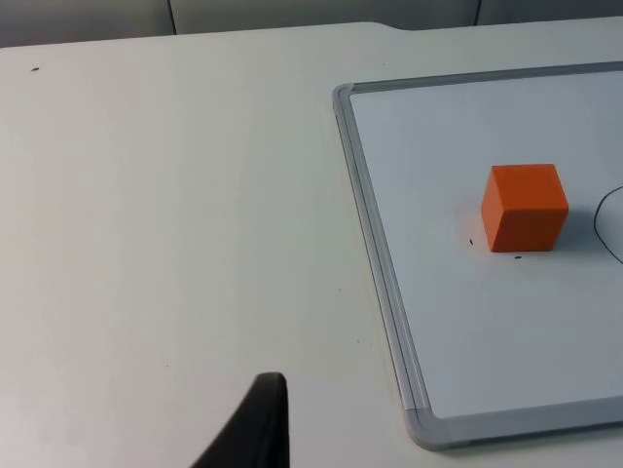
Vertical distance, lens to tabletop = 37.6 cm
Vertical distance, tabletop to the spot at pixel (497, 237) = 2.7 cm
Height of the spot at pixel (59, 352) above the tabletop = 0.0 cm
